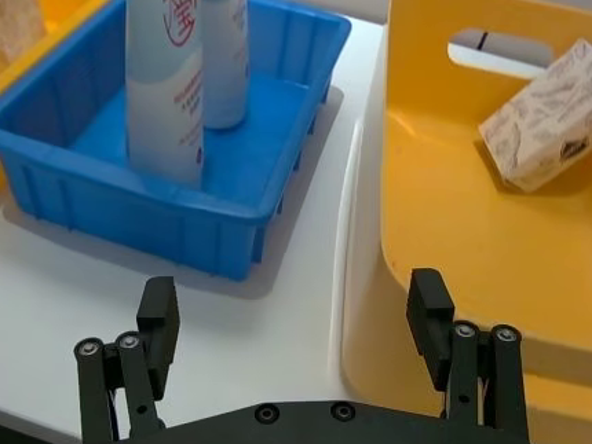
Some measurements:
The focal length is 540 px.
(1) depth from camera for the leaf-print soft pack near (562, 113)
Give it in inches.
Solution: Depth: 15.4 in.
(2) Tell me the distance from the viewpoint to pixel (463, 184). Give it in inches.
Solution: It's roughly 16.8 in from the lens.
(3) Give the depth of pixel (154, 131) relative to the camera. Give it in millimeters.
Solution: Roughly 293 mm from the viewpoint.
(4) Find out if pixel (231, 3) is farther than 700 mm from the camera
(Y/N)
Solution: N
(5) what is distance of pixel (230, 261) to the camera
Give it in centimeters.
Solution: Around 31.9 cm.
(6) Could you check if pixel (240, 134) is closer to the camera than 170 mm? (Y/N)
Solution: N
